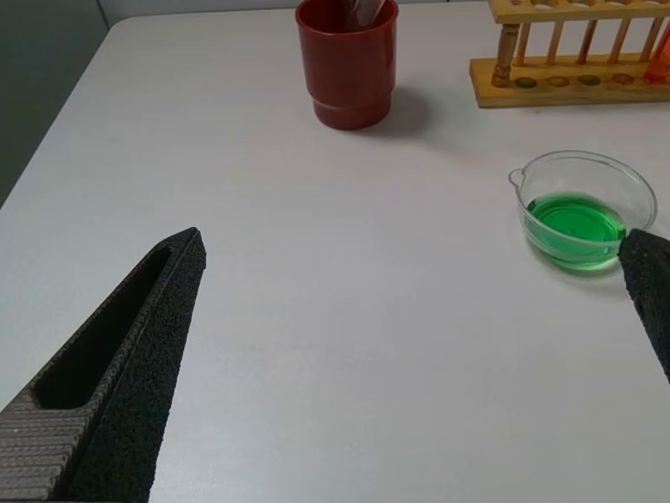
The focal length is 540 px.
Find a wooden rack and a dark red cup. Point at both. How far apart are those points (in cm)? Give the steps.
Wooden rack: at (582, 77), depth ≈ 49.0 cm
Dark red cup: at (349, 56), depth ≈ 41.1 cm
Difference across the image ≈ 21.1 cm
Depth difference = 49.0 − 41.1 = 7.9 cm
Straight-line distance = √(difference across the image² + depth difference²) = √(21.1² + 7.9²) = 22.5 cm
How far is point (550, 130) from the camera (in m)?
0.456
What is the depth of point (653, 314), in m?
0.113
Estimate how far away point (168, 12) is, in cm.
62.6
